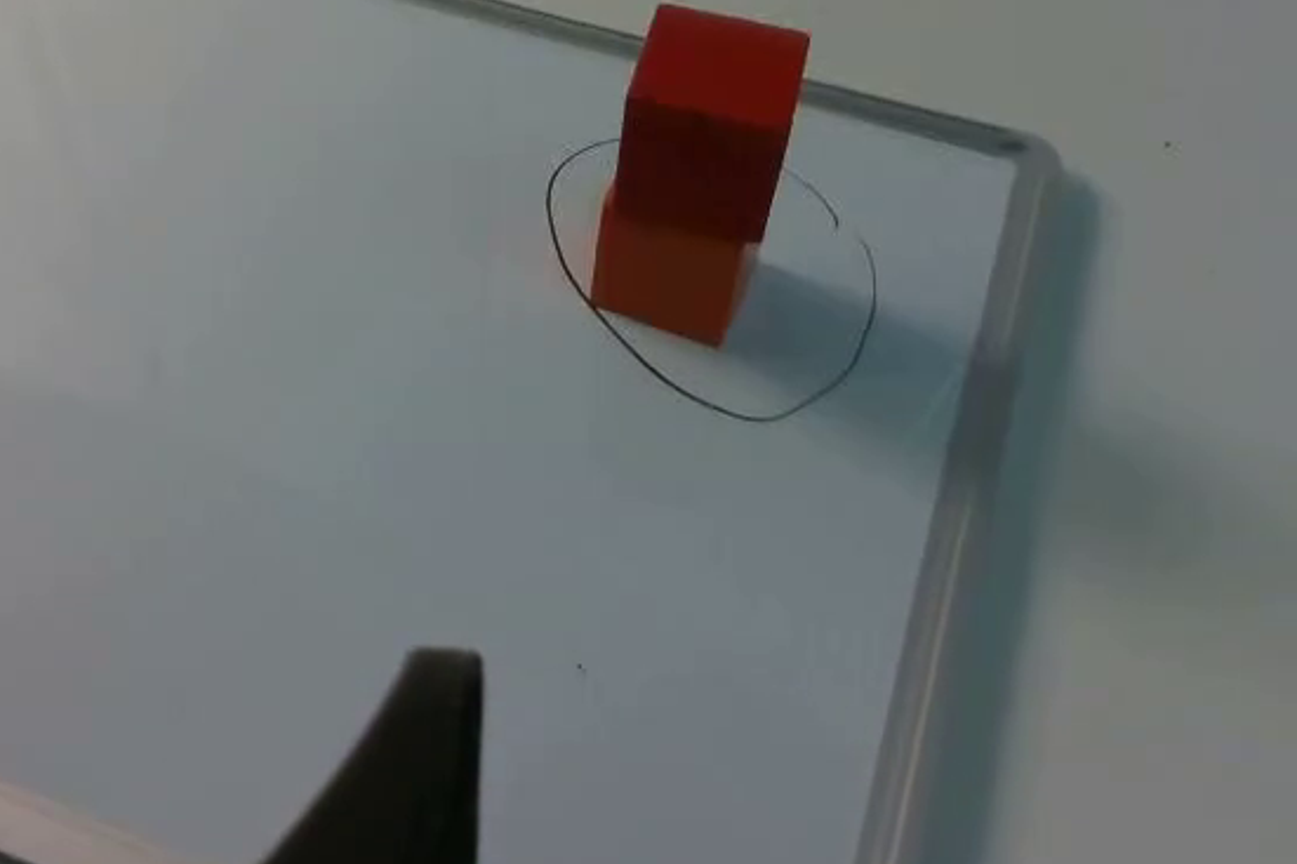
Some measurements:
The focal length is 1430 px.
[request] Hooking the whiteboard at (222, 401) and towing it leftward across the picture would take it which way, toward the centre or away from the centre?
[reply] away from the centre
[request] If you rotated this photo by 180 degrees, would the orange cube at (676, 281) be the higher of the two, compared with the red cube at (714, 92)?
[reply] yes
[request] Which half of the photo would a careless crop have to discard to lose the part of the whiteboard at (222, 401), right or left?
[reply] left
